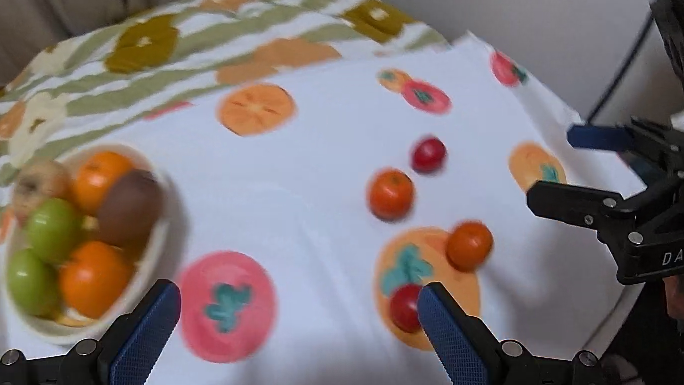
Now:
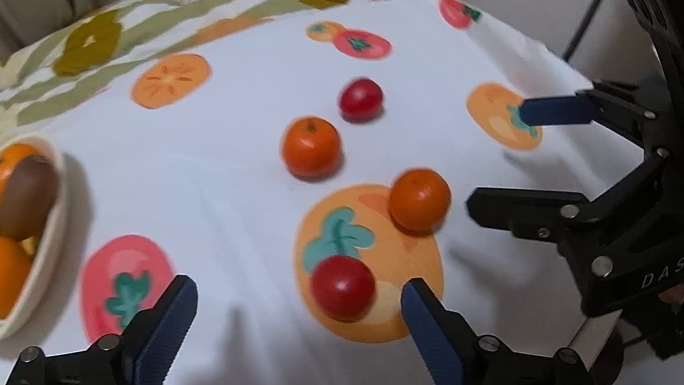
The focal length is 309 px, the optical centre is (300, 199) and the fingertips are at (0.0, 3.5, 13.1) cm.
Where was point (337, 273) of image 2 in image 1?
[408, 297]
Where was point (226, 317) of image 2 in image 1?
[318, 327]
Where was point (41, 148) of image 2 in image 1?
[139, 161]
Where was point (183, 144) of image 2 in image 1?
[277, 175]
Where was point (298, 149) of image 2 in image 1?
[384, 197]
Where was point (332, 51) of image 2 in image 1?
[401, 102]
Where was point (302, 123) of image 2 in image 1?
[387, 175]
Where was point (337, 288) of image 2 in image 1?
[408, 308]
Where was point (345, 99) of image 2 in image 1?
[417, 155]
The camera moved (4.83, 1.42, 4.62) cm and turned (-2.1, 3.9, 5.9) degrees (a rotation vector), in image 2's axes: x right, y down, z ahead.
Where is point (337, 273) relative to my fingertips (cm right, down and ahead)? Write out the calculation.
Match in image 1: (408, 297)
Lens distortion: too large to triangulate
Depth by eye ≈ 14.4 cm
Right of the camera ≈ 1.8 cm
Down from the camera ≈ 3.6 cm
Offset = (right, down, depth) − fingertips = (1.8, 3.6, 14.4) − (0.0, 3.5, 13.1) = (1.8, 0.1, 1.3) cm
Between the fingers? maybe
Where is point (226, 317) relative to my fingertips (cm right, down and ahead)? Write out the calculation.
Match in image 1: (318, 327)
Lens distortion: too large to triangulate
Depth by eye ≈ 15.7 cm
Right of the camera ≈ -4.0 cm
Down from the camera ≈ 6.5 cm
Offset = (right, down, depth) − fingertips = (-4.0, 6.5, 15.7) − (0.0, 3.5, 13.1) = (-4.0, 3.0, 2.6) cm
Between the fingers? no
